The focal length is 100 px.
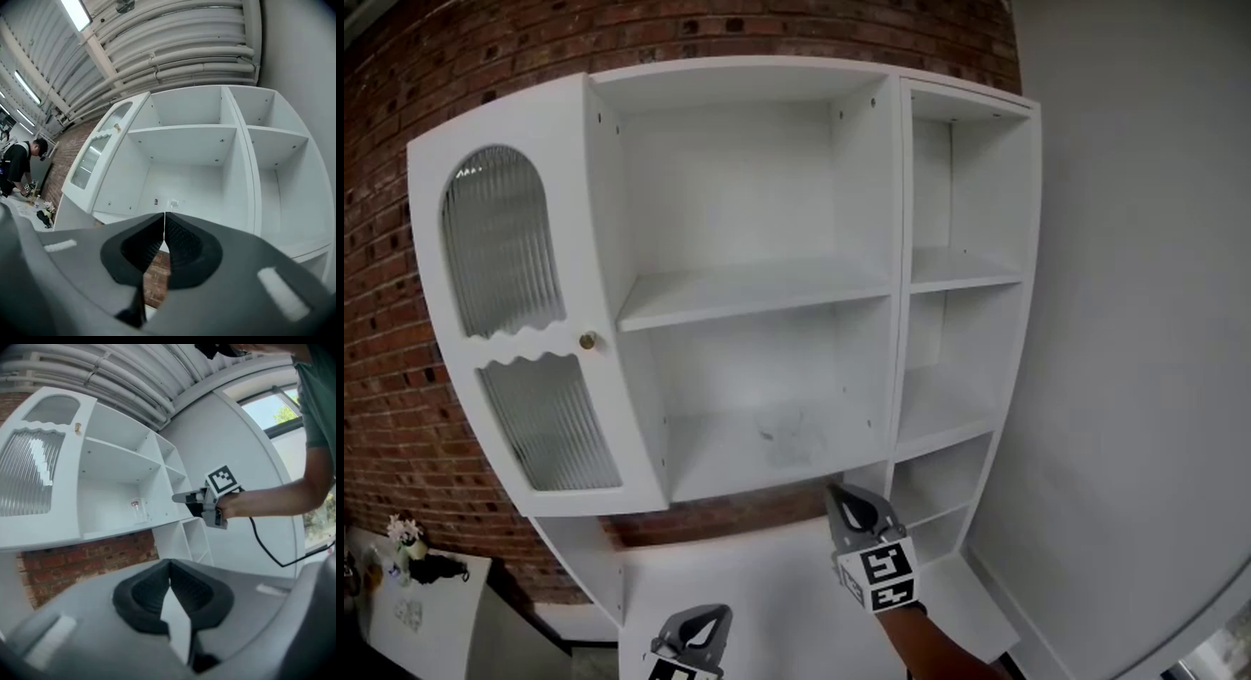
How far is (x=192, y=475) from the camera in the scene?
103.3 centimetres

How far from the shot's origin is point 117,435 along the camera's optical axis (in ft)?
1.712

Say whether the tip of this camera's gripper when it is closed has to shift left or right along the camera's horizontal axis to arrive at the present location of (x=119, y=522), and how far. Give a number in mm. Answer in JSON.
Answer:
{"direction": "left", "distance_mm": 266}

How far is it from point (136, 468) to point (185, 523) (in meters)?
0.532

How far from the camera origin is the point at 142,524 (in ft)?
1.076

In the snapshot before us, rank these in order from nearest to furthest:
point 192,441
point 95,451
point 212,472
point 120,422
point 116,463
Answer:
point 212,472 → point 95,451 → point 116,463 → point 120,422 → point 192,441

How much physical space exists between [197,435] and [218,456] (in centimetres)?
38.9

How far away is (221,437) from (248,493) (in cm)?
102.3

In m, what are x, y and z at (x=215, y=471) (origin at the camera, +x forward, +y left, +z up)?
(0.207, -0.108, 0.092)

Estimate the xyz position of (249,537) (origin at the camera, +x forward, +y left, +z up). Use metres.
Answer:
(0.728, -0.726, -0.232)

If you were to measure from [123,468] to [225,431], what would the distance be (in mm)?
1083

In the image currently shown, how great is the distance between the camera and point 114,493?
20.41 inches

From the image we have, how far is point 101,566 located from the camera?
0.414 meters

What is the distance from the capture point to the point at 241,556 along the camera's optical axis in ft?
2.501

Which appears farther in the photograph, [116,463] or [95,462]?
[116,463]

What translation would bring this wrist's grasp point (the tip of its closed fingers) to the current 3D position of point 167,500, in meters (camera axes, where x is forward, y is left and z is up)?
(0.408, 0.009, 0.113)

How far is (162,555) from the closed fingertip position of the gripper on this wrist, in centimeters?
52.3

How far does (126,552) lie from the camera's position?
1.772 ft

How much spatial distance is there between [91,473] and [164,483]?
1.250 feet

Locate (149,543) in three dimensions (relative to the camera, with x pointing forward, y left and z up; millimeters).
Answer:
(692, 129, -226)

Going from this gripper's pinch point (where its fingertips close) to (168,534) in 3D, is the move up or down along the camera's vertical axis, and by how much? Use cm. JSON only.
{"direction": "down", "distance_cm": 7.5}

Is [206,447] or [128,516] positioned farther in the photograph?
[206,447]

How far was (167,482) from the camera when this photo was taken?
1.714 feet

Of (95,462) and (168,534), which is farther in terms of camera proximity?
(168,534)

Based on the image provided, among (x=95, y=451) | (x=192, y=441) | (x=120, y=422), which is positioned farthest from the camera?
(x=192, y=441)

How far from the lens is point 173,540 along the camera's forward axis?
0.532m

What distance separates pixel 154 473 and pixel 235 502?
47.6 centimetres
